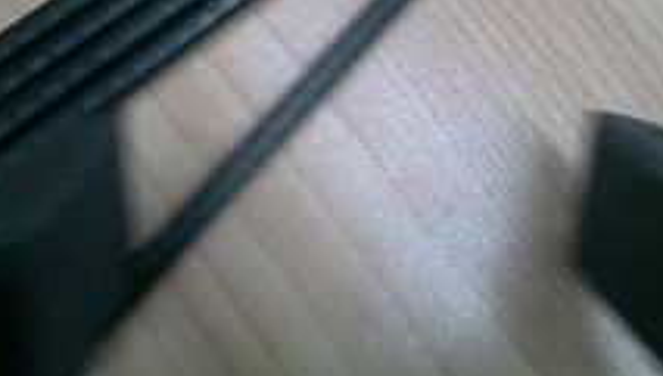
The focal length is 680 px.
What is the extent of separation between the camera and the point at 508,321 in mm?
105

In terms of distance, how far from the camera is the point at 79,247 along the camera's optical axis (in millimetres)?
72

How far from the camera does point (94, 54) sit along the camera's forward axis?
4.14 inches

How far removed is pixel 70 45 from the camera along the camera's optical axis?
105 mm

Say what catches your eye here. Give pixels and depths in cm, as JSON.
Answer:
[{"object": "thin black rod", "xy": [368, 26], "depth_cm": 11.2}]

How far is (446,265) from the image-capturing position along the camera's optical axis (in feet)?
0.347

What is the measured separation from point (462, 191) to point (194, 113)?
0.044 metres

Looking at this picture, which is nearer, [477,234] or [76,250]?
[76,250]

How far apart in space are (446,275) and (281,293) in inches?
0.99

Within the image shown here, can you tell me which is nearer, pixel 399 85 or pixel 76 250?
pixel 76 250

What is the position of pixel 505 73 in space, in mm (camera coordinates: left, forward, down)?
(-29, 112, -19)

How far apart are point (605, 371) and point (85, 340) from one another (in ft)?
0.242

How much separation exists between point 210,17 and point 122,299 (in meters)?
0.046

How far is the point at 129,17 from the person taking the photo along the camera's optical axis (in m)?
0.108

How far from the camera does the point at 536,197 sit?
108 mm

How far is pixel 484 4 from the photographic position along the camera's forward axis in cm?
11.4

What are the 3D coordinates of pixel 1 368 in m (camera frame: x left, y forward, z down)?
(0.031, 0.064, 0.017)

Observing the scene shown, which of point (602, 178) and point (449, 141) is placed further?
point (449, 141)
